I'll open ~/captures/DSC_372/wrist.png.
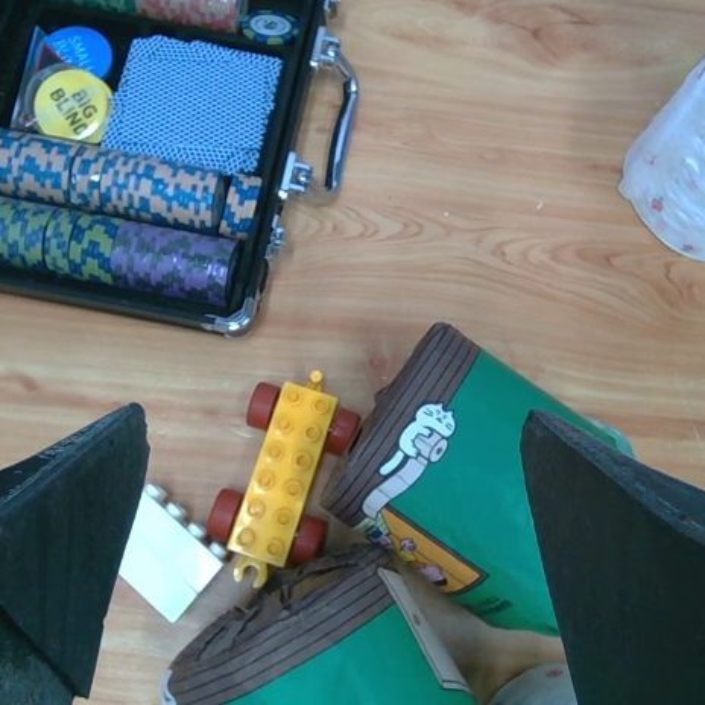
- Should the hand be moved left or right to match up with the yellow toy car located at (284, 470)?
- left
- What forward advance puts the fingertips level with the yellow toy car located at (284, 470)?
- 92mm
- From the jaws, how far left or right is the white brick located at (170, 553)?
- left 87mm
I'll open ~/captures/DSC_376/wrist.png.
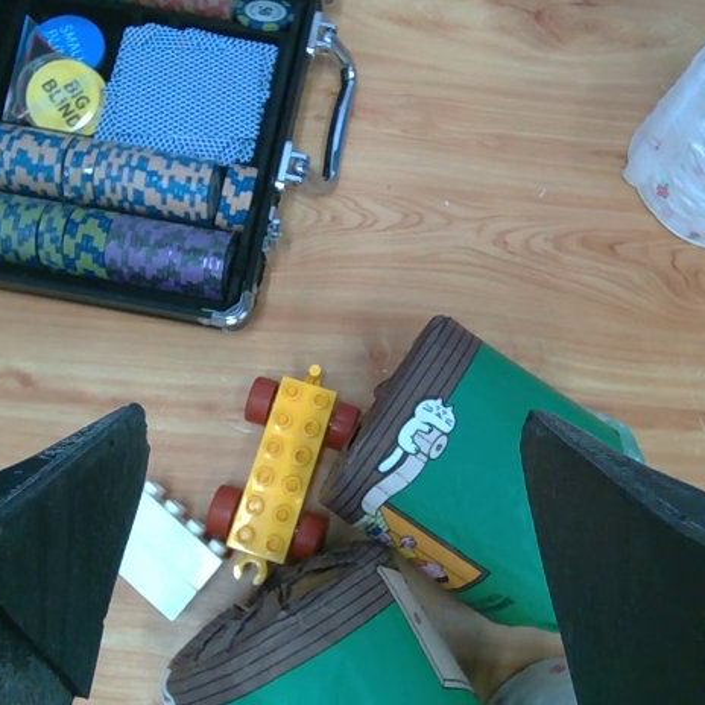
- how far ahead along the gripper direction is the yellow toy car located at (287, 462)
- 94mm
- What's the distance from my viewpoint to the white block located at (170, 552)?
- 337mm
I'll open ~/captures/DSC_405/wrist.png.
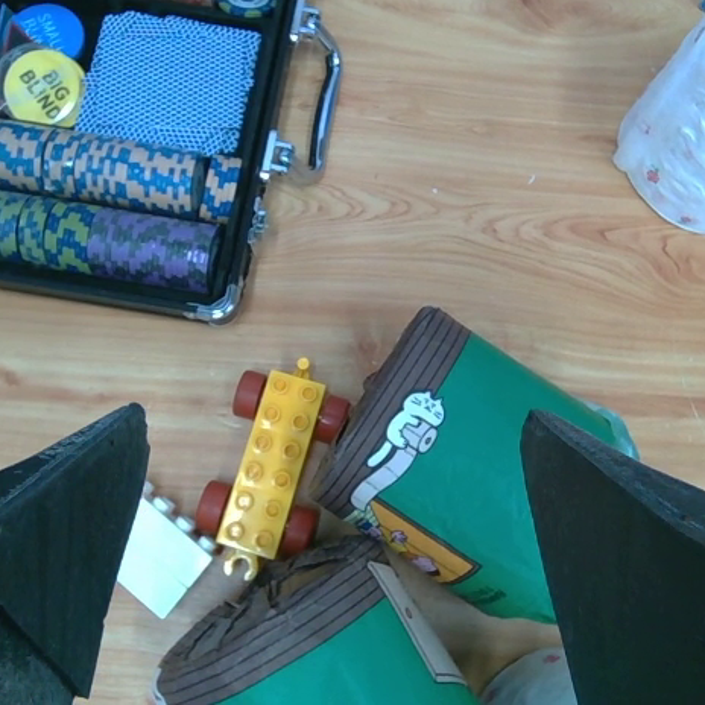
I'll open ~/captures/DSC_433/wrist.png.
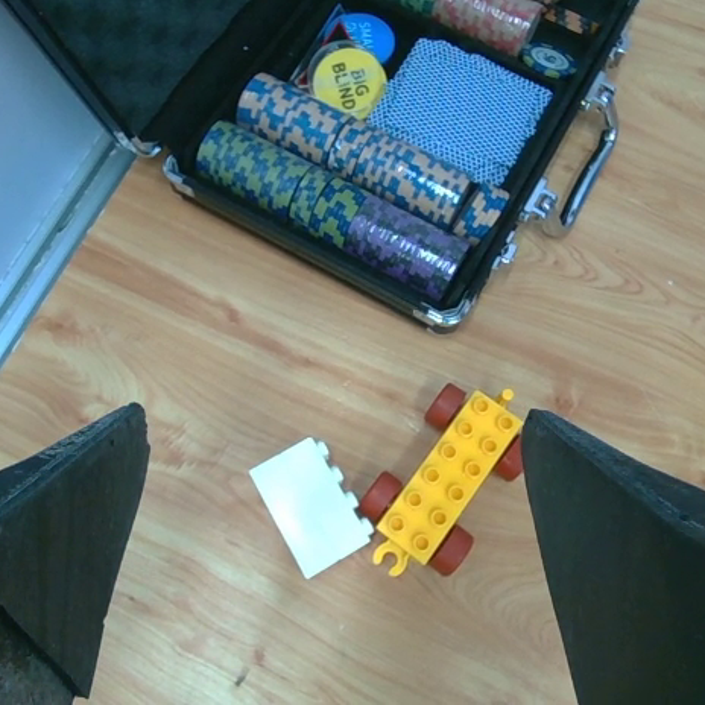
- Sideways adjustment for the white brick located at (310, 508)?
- left 14mm
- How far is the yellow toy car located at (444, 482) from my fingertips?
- 218mm
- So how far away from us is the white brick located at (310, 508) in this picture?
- 344mm
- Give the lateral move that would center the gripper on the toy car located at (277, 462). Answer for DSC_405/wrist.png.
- left 32mm
